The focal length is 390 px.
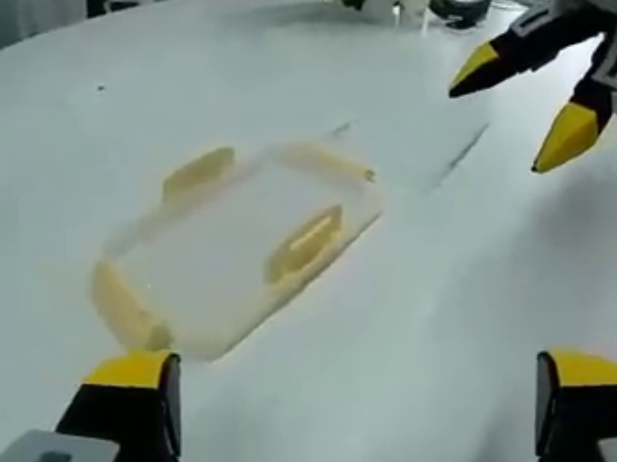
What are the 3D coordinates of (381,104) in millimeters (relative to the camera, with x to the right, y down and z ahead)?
(79, -139, 414)

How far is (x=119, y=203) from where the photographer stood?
0.905 ft

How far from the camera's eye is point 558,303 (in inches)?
8.12

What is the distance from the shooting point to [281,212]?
10.68 inches

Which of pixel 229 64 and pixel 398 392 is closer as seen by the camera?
pixel 398 392

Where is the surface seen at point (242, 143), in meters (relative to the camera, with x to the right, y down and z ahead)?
(-0.060, -0.076, 0.342)

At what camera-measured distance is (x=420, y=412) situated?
166 mm

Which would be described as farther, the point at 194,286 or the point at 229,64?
the point at 229,64

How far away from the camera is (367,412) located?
168mm

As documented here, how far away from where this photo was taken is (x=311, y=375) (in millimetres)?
183

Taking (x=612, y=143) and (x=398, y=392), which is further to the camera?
(x=612, y=143)

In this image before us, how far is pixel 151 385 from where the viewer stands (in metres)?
0.093

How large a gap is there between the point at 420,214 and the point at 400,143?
101 millimetres

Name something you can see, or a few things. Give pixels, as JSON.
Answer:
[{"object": "white table", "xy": [15, 151]}, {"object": "clear plastic food container", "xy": [238, 249]}]

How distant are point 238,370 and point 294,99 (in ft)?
1.035

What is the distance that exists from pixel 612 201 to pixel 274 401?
32.8 cm

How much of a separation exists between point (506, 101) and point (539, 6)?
234mm

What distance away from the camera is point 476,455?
5.74 inches
